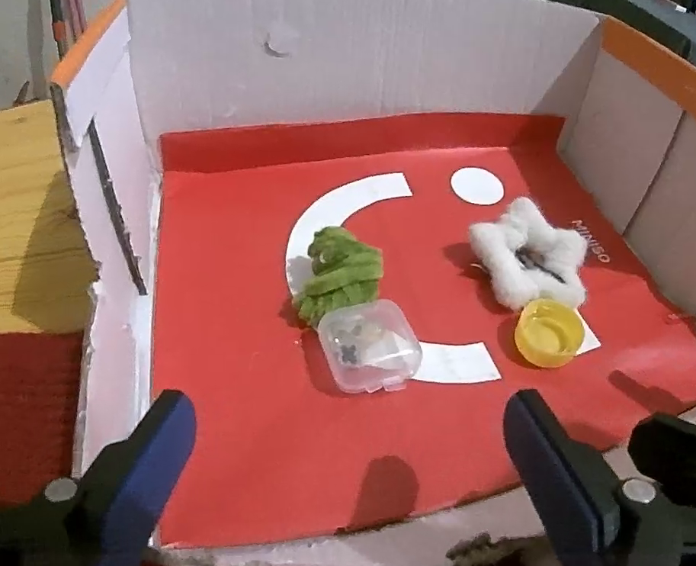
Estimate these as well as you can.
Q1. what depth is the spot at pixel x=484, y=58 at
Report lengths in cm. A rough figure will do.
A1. 24 centimetres

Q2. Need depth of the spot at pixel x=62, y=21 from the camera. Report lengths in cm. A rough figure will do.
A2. 83 centimetres

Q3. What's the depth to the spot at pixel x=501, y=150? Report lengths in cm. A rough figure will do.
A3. 29 centimetres

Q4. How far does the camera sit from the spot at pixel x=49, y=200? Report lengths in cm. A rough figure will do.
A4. 24 centimetres

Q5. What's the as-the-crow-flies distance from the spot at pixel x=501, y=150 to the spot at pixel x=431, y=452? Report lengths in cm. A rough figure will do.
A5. 21 centimetres

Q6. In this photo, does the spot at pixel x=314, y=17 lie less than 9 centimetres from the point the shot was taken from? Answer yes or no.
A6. No

